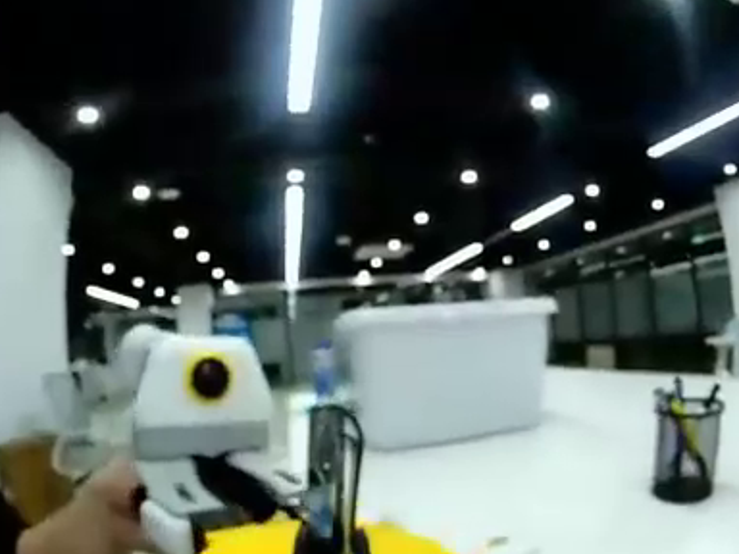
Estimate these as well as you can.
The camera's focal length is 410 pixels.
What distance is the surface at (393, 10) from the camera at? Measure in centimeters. 215.8 cm
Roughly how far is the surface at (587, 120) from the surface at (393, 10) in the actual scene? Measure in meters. 2.279 m
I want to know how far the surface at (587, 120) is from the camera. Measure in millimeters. 3359 mm
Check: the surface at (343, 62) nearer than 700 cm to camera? yes
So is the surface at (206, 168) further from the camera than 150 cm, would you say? yes
